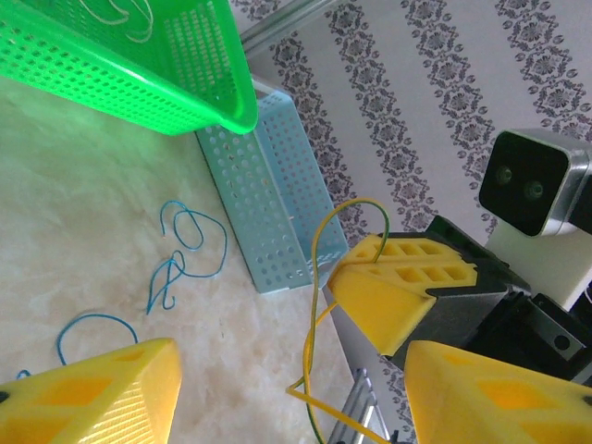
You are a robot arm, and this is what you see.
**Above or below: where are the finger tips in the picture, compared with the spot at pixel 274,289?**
below

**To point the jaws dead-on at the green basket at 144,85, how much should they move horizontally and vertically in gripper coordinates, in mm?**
left by 108 mm / up by 48 mm

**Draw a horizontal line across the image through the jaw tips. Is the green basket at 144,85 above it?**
yes

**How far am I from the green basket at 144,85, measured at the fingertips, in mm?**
242 mm

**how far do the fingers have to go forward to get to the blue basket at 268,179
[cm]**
34.9 cm

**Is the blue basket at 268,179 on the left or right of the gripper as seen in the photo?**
left

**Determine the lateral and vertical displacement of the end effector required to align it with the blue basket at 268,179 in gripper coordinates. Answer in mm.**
left by 29 mm / down by 72 mm

